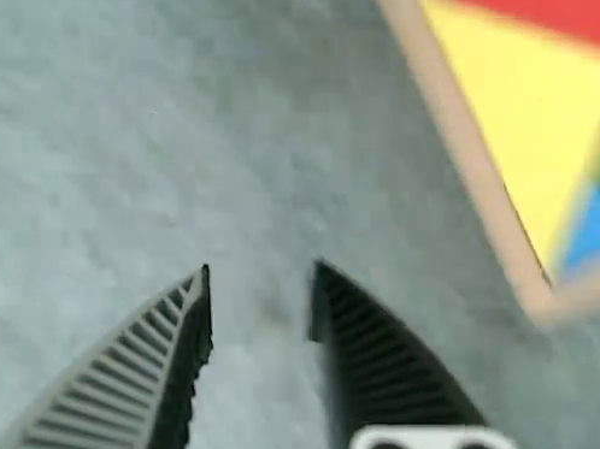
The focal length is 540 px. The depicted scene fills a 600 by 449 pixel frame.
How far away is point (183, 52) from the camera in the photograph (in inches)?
7.42

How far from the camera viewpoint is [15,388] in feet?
0.713

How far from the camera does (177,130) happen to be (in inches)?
7.66

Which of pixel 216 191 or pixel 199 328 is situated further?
pixel 216 191

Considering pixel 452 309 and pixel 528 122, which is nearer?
pixel 528 122

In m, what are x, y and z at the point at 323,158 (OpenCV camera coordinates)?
(0.008, -0.024, 0.195)

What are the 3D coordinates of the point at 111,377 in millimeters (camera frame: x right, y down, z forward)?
(-32, 26, 91)

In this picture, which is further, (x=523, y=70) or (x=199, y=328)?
(x=523, y=70)

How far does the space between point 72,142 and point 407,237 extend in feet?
0.420

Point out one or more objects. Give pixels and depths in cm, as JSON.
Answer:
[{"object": "tray", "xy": [477, 169], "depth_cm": 18.7}]

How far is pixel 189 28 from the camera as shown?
0.186 meters

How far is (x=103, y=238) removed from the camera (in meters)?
0.204

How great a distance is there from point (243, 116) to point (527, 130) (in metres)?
0.095

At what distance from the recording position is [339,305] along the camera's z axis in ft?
0.381

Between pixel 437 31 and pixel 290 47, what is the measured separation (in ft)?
0.158

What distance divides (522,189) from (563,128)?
0.91 inches

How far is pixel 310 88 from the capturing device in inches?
7.45

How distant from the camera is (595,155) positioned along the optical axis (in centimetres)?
18.5
